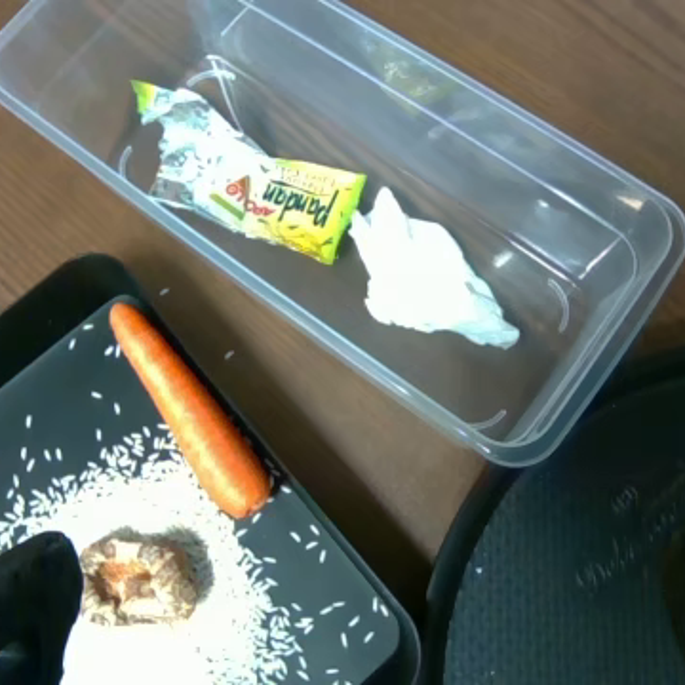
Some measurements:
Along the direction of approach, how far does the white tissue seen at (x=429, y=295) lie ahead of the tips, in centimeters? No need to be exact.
22 cm
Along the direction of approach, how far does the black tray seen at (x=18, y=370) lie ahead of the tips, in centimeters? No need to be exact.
23 cm
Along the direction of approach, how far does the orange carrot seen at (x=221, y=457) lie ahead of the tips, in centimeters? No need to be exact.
18 cm
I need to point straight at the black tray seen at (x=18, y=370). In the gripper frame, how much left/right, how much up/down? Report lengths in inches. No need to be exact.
Left by 8 in; down by 4 in
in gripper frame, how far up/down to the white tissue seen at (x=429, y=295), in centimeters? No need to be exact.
Down by 4 cm
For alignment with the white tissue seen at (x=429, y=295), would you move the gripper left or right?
Right
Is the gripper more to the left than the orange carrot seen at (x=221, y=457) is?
No
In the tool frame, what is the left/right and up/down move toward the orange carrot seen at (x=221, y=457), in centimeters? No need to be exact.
Left by 7 cm; down by 11 cm
